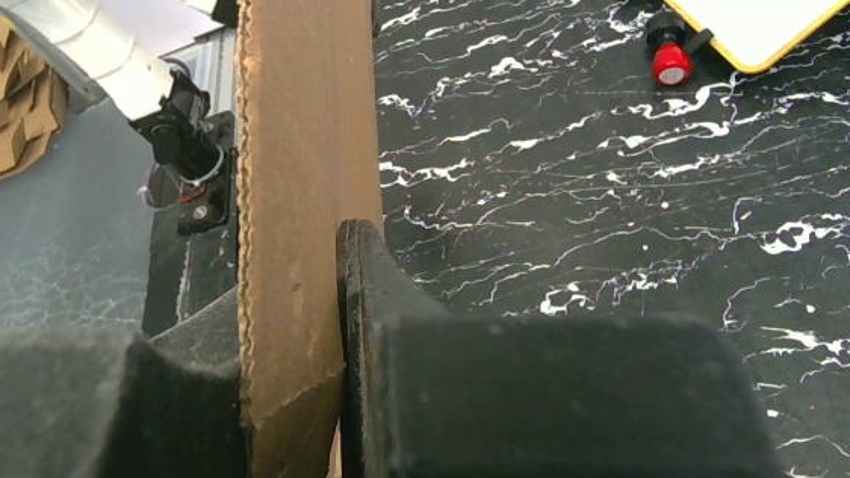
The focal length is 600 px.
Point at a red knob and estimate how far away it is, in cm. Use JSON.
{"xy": [670, 67], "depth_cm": 60.5}
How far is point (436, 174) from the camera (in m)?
0.664
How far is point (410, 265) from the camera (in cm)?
60.6
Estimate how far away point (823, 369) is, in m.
0.432
